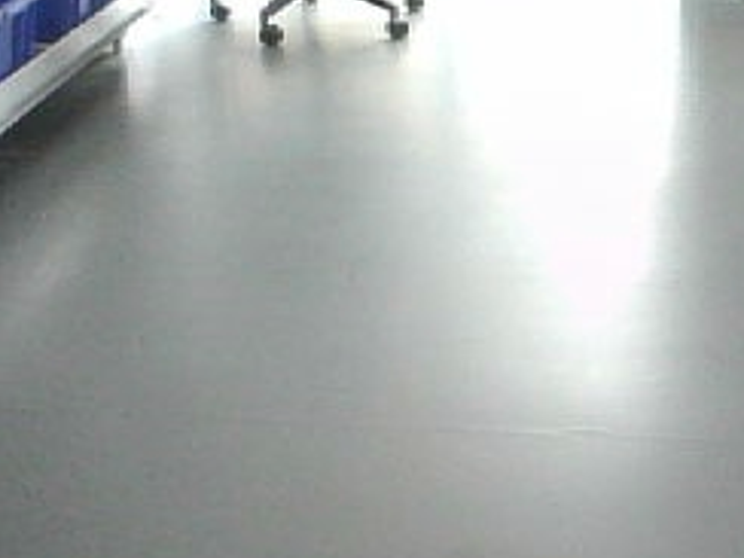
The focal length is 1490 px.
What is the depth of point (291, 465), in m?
1.997
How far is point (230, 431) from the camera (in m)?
2.075
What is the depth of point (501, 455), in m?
1.992
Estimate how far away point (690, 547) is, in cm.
181.4
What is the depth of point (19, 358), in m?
2.283
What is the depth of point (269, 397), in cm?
219.5
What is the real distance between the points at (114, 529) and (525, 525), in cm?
50.2
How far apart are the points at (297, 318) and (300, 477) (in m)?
0.554
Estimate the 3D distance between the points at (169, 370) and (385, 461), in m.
0.503
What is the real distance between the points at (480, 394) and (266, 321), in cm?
45.6
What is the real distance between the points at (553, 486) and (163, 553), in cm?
50.3
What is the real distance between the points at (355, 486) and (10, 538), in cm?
42.7
